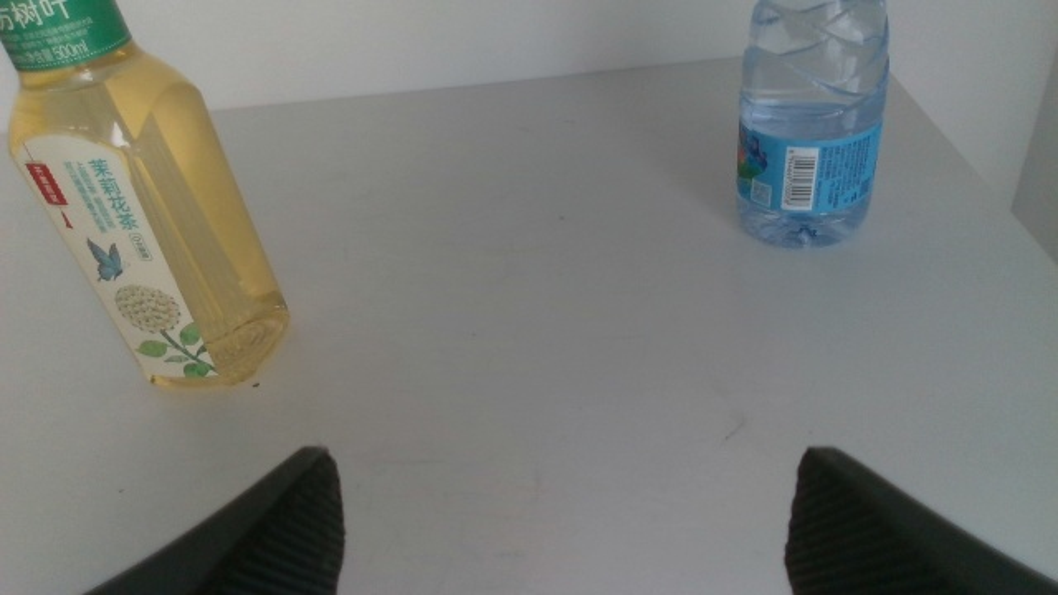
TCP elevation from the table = 13.0 centimetres.
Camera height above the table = 22.8 centimetres.
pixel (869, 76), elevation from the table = 8.9 centimetres.
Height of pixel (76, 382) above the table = 0.0 centimetres.
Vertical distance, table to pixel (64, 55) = 15.6 centimetres.
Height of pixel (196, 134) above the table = 11.5 centimetres.
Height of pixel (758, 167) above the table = 4.8 centimetres.
